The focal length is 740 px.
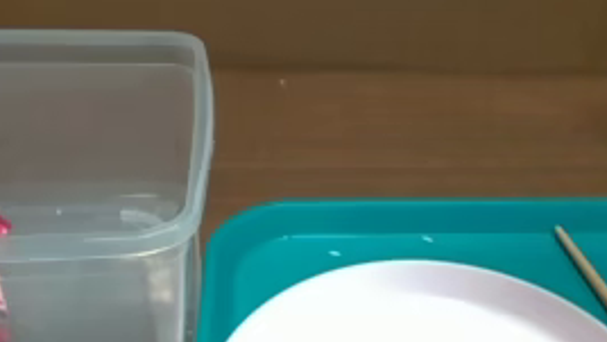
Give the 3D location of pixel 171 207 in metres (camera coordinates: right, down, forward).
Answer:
(-0.073, 0.020, 0.417)

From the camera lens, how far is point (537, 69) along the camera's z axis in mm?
629

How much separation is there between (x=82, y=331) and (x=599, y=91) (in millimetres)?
500

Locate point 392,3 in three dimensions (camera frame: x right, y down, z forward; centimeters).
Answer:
(7.3, -13.6, 59.5)

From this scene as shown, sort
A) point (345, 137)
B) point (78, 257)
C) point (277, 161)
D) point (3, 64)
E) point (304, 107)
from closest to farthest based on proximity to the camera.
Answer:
1. point (78, 257)
2. point (3, 64)
3. point (277, 161)
4. point (345, 137)
5. point (304, 107)

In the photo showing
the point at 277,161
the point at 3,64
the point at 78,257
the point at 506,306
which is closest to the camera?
the point at 78,257

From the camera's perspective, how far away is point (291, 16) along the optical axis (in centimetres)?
60.0

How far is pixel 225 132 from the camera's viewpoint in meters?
0.520

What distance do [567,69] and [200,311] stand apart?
43.4cm

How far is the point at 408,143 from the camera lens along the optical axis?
1.692ft

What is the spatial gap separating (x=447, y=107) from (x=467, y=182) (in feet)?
0.365

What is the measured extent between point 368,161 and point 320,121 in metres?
0.067

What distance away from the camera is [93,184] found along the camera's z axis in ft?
1.366

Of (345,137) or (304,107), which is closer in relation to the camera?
(345,137)

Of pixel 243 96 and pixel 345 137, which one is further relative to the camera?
pixel 243 96

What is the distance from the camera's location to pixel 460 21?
60.5 cm

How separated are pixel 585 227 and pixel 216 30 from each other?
33.3cm

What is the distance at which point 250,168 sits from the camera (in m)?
0.480

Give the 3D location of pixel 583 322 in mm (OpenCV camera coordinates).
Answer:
(126, 68, 322)

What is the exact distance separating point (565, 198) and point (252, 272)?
18.8cm

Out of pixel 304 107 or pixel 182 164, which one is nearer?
pixel 182 164

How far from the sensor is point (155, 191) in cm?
41.9

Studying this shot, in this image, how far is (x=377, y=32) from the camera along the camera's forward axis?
1.997 ft
